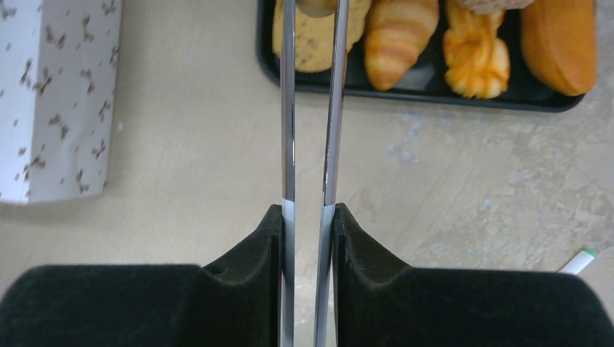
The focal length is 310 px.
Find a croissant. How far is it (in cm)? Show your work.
Pixel: (402, 19)
Endpoints: (365, 45), (426, 45)
Size in the image = 426 − 365 = 61 px
True size ≈ 5.8 cm
Distance = focal length × true size / size in the image = 310 × 5.8 / 61 = 29.5 cm
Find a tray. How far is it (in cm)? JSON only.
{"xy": [421, 87], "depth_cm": 31.7}
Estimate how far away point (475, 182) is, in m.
0.333
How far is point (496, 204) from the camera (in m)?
0.338
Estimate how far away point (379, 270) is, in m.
0.073
